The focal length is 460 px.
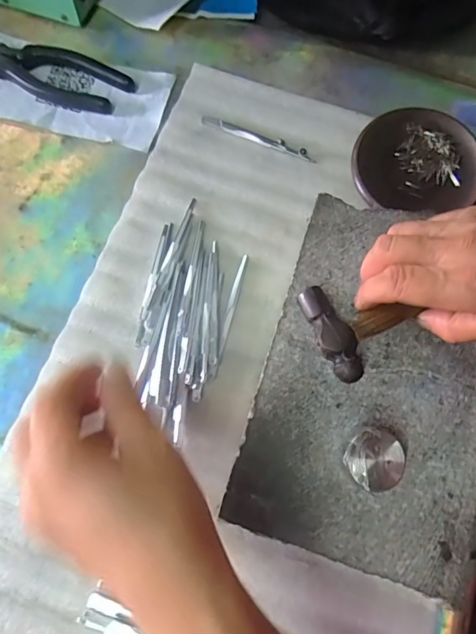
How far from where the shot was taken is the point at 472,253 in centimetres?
23.4

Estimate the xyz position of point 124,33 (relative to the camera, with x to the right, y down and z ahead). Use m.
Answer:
(-0.107, -0.273, 0.443)

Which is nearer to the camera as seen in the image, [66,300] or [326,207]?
[326,207]

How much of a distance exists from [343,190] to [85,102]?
246 mm

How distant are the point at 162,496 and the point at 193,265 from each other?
207 millimetres

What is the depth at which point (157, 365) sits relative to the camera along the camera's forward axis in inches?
13.74

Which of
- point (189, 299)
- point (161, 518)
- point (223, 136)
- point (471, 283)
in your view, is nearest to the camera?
point (161, 518)

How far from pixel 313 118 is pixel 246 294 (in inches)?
7.02

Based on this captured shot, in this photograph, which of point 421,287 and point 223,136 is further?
point 223,136

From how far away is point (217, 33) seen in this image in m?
0.43

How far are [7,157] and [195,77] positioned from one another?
18.2cm

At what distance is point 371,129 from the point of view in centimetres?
38.5

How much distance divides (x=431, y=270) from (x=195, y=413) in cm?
19.6

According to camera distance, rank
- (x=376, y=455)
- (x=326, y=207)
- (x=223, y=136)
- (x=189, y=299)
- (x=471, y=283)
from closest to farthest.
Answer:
(x=471, y=283)
(x=376, y=455)
(x=326, y=207)
(x=189, y=299)
(x=223, y=136)

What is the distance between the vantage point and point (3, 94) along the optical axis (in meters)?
0.43

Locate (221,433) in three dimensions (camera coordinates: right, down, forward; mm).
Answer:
(-11, 85, 342)

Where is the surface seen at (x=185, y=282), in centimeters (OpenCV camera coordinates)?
(-4.0, -2.8, 36.3)

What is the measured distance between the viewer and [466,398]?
285mm

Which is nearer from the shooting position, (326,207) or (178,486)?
(178,486)

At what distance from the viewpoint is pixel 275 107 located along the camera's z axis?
1.350ft

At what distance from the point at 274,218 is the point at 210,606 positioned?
0.28 metres

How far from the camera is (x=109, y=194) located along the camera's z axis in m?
0.40

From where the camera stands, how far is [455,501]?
0.27 meters
